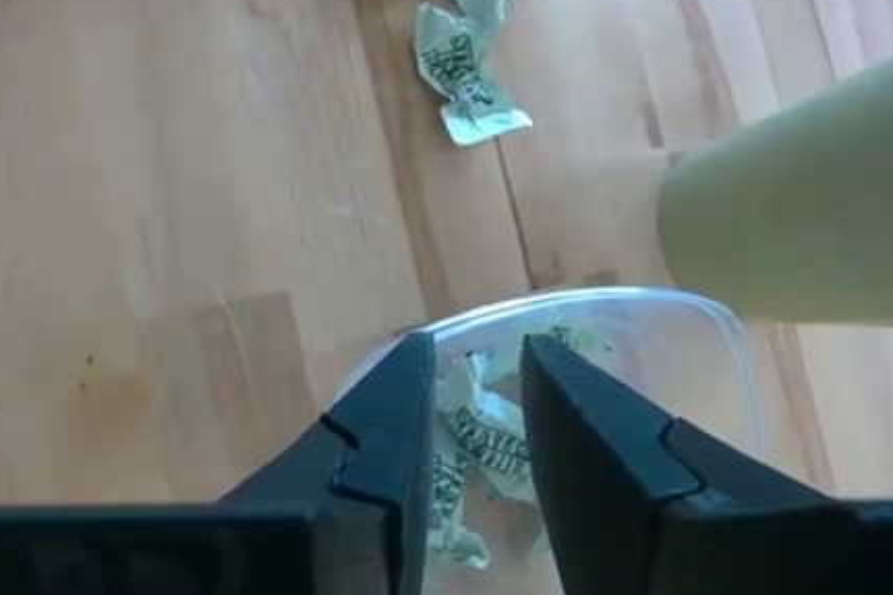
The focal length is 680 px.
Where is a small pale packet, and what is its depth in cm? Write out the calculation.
Location: (481, 115)
Endpoints: (429, 5), (494, 135)
Size in pixels = √((494 - 429)² + (135 - 5)²) = 145 px
Real size ≈ 4.9 cm
Depth = focal length · real size / size in pixels = 680 · 4.9 / 145 = 23.0 cm
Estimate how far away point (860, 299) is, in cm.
22.0
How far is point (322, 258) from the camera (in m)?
0.207
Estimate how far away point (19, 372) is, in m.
0.166
